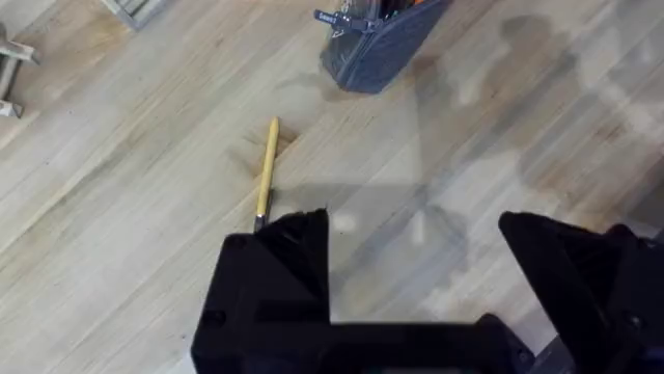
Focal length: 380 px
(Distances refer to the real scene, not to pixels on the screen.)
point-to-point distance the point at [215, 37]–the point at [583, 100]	43 cm
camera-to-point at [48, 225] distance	43 cm
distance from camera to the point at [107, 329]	42 cm
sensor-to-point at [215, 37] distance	44 cm
